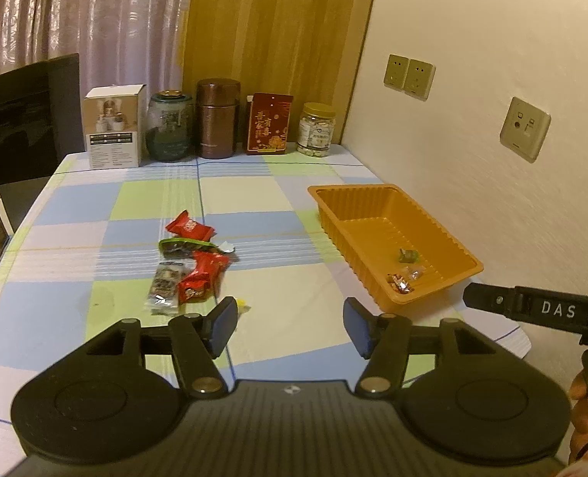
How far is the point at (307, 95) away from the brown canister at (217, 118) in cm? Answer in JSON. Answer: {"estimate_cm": 28.9}
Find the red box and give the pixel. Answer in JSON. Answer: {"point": [268, 124]}
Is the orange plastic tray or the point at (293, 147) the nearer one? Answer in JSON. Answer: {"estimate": "orange plastic tray"}
